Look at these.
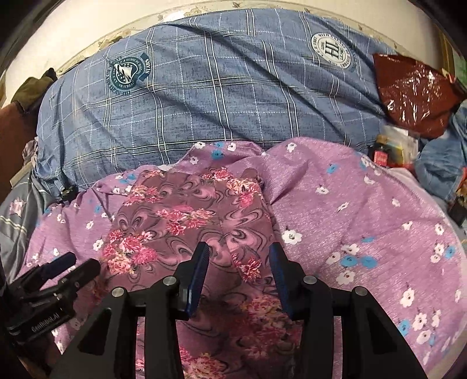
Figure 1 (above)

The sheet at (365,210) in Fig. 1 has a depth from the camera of 21.3 centimeters.
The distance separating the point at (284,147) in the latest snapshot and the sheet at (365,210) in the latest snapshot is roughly 19.8 centimeters.
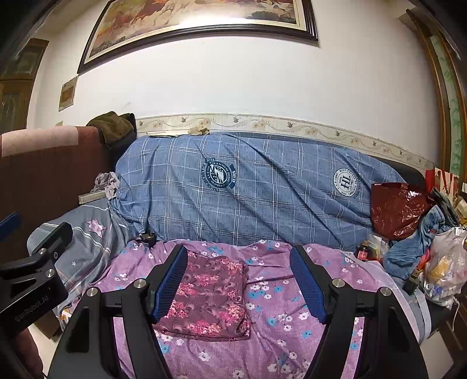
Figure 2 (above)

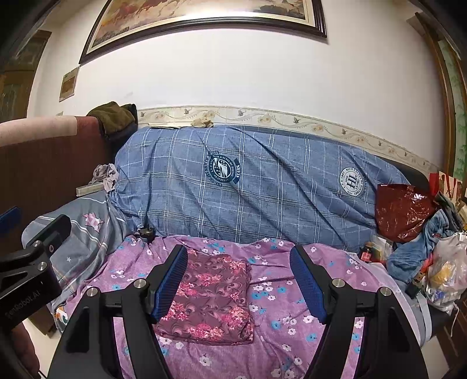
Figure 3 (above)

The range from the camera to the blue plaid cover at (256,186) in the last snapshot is 66.9 centimeters.
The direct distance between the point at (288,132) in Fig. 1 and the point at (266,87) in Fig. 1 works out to 11.6 centimeters.
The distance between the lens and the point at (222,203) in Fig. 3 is 68.0 centimeters.
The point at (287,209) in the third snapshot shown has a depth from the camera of 65.7 centimeters.
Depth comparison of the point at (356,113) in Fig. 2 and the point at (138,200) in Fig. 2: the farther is the point at (356,113) in Fig. 2.
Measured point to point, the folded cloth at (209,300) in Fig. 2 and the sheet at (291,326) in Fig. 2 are 21.4 centimeters apart.
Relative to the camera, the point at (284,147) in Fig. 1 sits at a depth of 34.0 centimeters.
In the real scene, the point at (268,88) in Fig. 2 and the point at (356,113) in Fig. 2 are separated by 57.0 centimeters, point to point.
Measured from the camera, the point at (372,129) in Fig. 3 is 80.0 centimeters away.
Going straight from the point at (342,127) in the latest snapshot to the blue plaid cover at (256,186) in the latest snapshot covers 65.2 centimeters.
